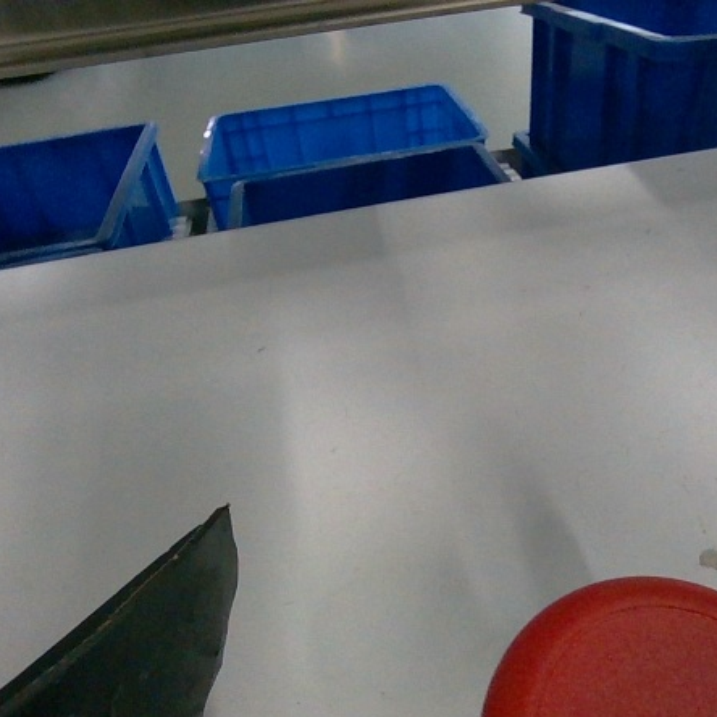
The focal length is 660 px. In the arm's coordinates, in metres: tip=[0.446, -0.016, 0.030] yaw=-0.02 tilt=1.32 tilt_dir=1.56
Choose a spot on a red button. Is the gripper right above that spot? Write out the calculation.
Red button: at (680, 687)
Going straight down, the gripper lands at: (495, 692)
Gap right in the image: about 0.017 m
Gap up in the image: about -0.029 m
Image right, in the arm's axes = (cos(yaw), sin(yaw)) = (cos(-0.02), sin(-0.02)) = (1.000, -0.020)
Image up, in the arm's axes = (-sin(yaw), cos(yaw)) = (0.020, 1.000)
Move = gap right * image right + gap up * image up = 0.017 * (1.000, -0.020) + (-0.029) * (0.020, 1.000) = (0.016, -0.029) m
New position = tip + move = (0.446, -0.016) + (0.016, -0.029) = (0.462, -0.045) m
Distance to move = sqrt(0.016^2 + (-0.029)^2) = 0.033 m
Lined up (within 0.02 m)? 0.033 >= 0.02, so no
